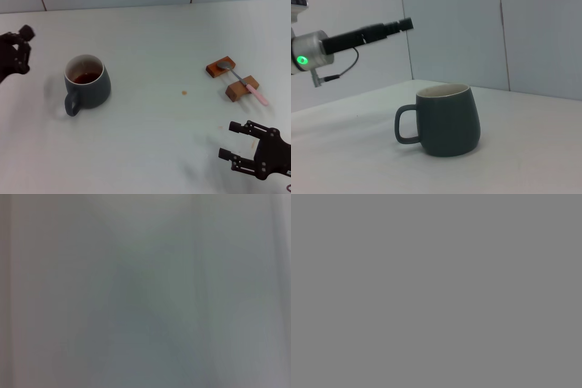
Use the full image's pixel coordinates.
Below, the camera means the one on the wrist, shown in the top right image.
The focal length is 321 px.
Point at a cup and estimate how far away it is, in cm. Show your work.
Pixel: (446, 121)
Opposite edges: (394, 129), (478, 115)
Span in the image = sqrt((478 - 394)^2 + (129 - 115)^2) = 85 px
Real span: about 13.1 cm
Distance from the camera = focal length * real span / span in the image = 321 * 13.1 / 85 = 49.5 cm
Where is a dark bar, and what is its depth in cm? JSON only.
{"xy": [375, 33], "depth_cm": 52.7}
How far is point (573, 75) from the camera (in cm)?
61.7
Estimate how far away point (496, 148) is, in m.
0.469
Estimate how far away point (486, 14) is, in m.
0.752
